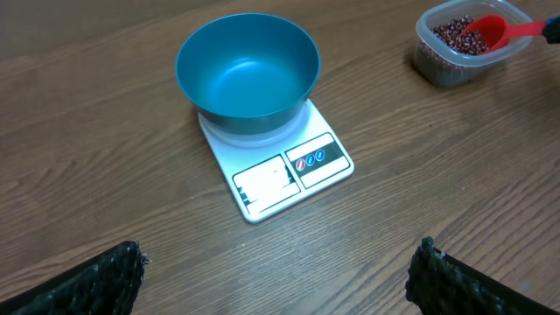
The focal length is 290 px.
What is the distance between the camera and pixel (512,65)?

18.5 in

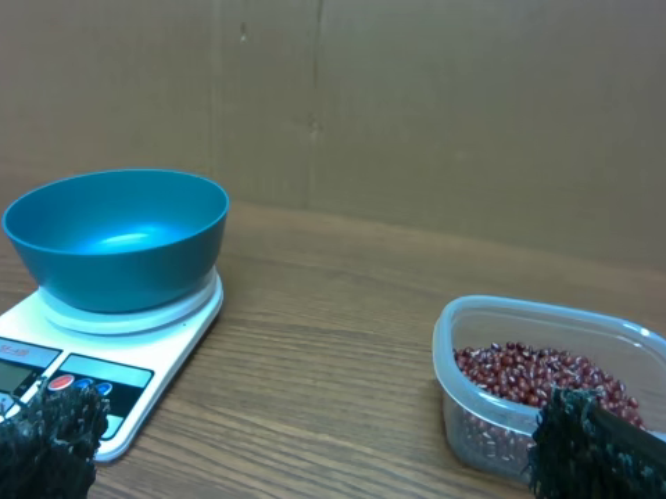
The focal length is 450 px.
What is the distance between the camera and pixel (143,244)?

16.8 in

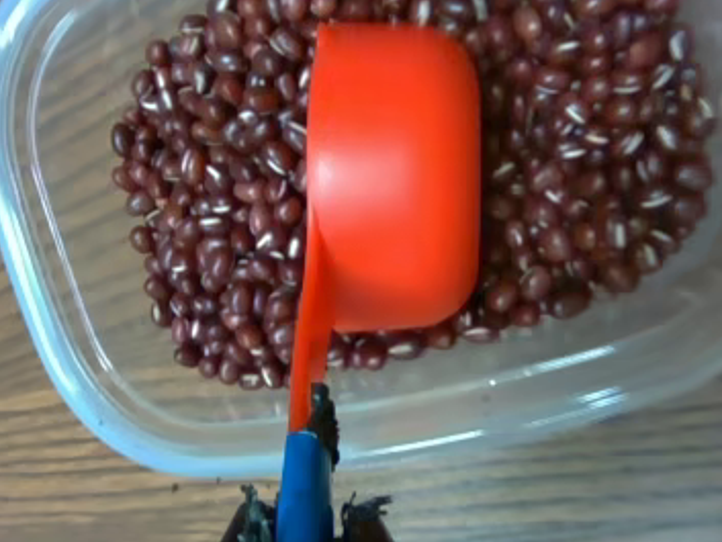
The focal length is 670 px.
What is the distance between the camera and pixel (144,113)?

6.6 in

